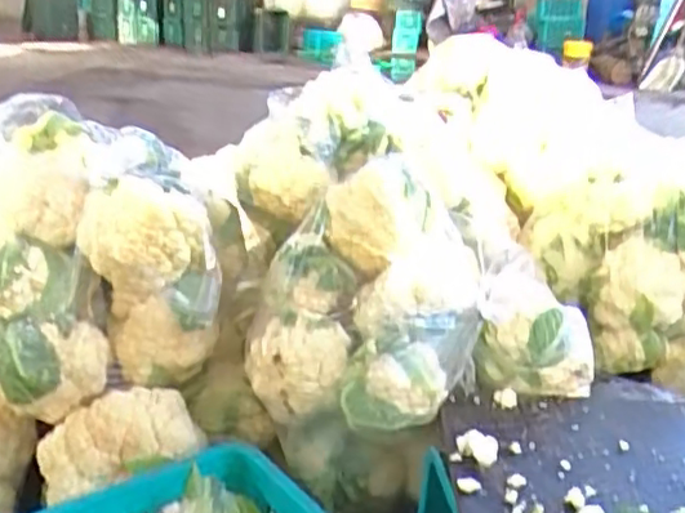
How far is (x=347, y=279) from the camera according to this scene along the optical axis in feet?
3.223

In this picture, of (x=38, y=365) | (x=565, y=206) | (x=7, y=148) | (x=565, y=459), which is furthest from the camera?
(x=565, y=206)

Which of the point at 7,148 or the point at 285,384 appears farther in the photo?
the point at 7,148

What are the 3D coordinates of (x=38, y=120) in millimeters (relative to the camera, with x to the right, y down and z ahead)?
(-437, -195, 1051)

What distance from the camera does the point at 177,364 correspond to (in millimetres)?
993

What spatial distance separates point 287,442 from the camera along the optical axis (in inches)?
40.36

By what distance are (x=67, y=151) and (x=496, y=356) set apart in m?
0.632

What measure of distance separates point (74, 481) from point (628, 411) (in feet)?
2.286

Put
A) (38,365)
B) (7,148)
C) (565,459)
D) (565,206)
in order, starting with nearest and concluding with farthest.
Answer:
(565,459) → (38,365) → (7,148) → (565,206)

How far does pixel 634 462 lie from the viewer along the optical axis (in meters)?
0.820

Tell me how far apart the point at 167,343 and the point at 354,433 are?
0.279m

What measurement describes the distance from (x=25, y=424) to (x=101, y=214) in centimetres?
33.9

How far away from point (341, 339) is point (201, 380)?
0.949 feet

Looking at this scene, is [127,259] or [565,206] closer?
[127,259]

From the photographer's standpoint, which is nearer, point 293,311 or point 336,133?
point 293,311

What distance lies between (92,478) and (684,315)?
3.173ft

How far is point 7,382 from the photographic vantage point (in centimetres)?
92.6

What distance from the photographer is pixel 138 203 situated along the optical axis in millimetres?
941

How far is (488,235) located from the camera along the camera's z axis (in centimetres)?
120.1

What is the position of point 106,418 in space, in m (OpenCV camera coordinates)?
(-0.302, 0.207, 0.939)

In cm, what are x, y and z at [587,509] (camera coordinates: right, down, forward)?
(23.7, 24.5, 72.3)

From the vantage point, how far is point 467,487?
2.496 feet

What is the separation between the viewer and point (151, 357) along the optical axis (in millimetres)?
994
